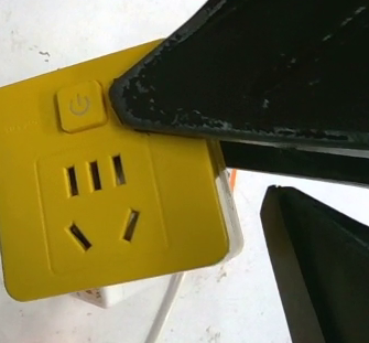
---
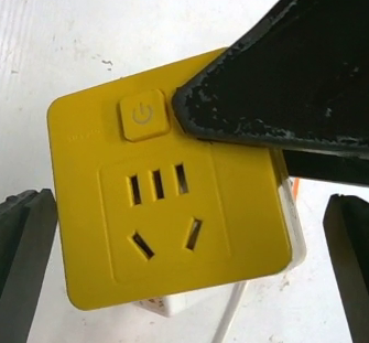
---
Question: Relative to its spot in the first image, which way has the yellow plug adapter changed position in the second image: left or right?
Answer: right

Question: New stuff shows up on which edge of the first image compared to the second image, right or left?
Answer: right

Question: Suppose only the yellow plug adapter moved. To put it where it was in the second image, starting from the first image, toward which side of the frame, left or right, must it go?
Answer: right

